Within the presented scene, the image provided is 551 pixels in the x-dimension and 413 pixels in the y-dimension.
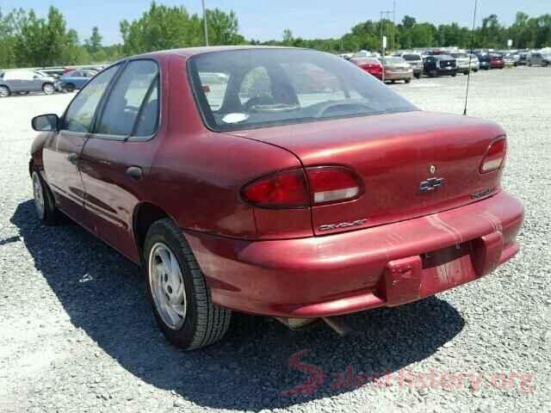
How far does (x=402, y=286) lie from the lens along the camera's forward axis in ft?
7.70

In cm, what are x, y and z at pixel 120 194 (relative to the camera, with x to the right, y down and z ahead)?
(-92, -7, 322)

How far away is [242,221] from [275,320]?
114 cm

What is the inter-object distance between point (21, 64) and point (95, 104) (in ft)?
224

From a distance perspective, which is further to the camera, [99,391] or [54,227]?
[54,227]

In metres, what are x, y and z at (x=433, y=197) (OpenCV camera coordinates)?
(0.74, -0.04, 2.54)

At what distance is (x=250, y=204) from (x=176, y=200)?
0.53 m

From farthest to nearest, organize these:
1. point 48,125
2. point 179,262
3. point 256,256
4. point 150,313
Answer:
1. point 48,125
2. point 150,313
3. point 179,262
4. point 256,256

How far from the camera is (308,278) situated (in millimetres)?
2205

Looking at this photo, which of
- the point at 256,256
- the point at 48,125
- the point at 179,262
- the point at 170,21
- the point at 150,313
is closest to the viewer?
the point at 256,256

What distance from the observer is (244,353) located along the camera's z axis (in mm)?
2896

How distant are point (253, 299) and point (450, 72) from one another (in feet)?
123

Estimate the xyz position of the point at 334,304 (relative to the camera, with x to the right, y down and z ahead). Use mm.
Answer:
(250, 414, 2295)

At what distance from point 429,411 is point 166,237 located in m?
1.49

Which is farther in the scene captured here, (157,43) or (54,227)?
(157,43)

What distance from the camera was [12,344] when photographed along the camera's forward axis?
3088 millimetres

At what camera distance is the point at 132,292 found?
3732 millimetres

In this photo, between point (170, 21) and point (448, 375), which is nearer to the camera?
point (448, 375)

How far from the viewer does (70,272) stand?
4121 mm

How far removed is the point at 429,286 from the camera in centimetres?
246

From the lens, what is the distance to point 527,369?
8.63 feet

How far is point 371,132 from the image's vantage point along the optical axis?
2.50 metres

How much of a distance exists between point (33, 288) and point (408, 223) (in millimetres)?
2768
